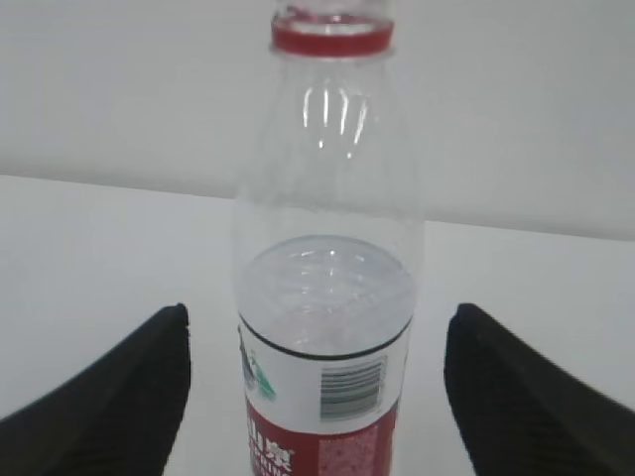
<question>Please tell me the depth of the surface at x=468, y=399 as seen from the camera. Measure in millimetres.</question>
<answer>104</answer>
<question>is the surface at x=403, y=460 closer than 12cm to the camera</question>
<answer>No</answer>
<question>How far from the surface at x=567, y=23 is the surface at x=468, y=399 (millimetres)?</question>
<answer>344</answer>
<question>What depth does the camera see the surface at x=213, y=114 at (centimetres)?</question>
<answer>44.7</answer>
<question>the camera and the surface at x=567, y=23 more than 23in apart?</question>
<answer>No</answer>
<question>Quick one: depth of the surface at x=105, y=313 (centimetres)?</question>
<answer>34.0</answer>
